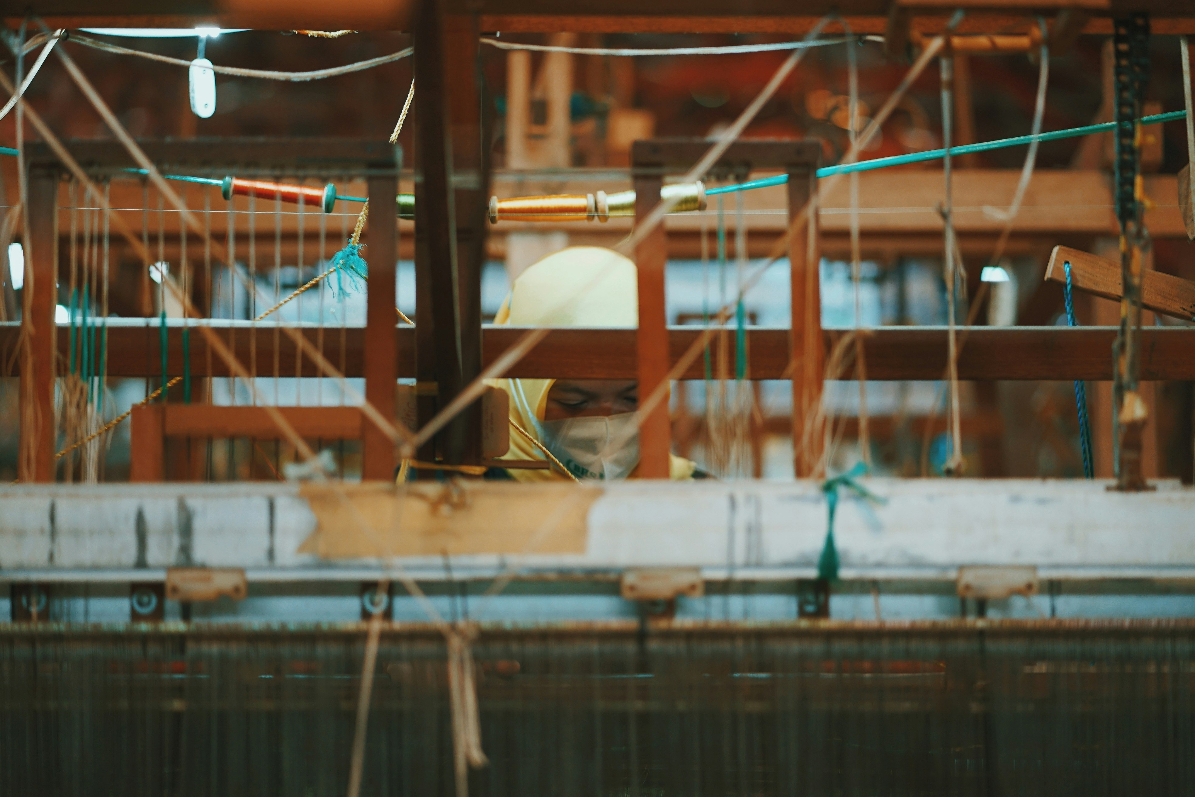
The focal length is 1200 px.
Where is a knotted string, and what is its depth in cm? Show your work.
Pixel: (1079, 385)
Opposite edges: (1067, 261), (1089, 478)
Apparent size = √((1089 − 1067)² + (478 − 261)²) = 218 px
Real size ≈ 31.7 cm
Distance = focal length × real size ÷ apparent size = 1200 × 31.7 ÷ 218 = 174.5 cm
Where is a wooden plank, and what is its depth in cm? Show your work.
Pixel: (468, 212)
Opposite edges: (461, 15), (472, 463)
Apparent size = √((472 − 461)² + (463 − 15)²) = 448 px
Real size ≈ 56.3 cm
Distance = focal length × real size ÷ apparent size = 1200 × 56.3 ÷ 448 = 150.8 cm
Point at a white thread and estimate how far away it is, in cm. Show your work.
Pixel: (672, 50)
Opposite edges: (485, 43), (880, 39)
Apparent size = √((880 − 485)² + (43 − 39)²) = 395 px
Real size ≈ 57.3 cm
Distance = focal length × real size ÷ apparent size = 1200 × 57.3 ÷ 395 = 174.1 cm
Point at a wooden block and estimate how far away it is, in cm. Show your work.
Pixel: (261, 421)
Opposite edges: (165, 418), (359, 423)
Apparent size = √((359 − 165)² + (423 − 418)²) = 194 px
Real size ≈ 21.5 cm
Distance = focal length × real size ÷ apparent size = 1200 × 21.5 ÷ 194 = 133.0 cm
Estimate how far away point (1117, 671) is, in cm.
135.1
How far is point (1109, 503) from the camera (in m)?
1.278
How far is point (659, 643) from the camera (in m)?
1.318
